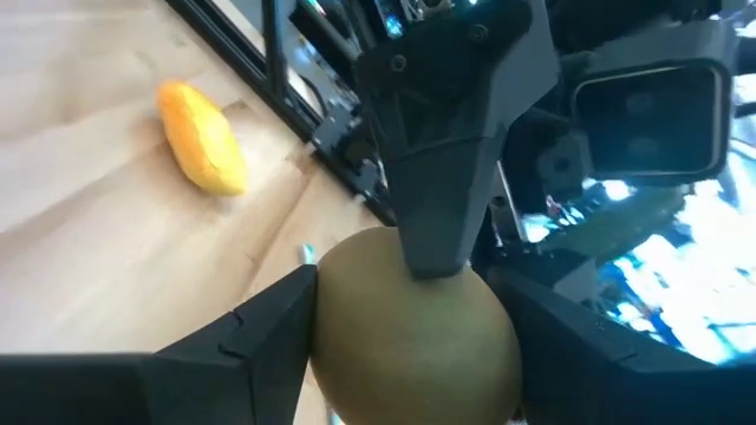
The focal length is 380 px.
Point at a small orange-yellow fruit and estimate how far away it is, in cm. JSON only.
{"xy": [195, 123], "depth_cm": 33.5}
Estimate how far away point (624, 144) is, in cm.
15.3
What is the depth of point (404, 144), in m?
0.110
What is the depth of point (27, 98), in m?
0.272
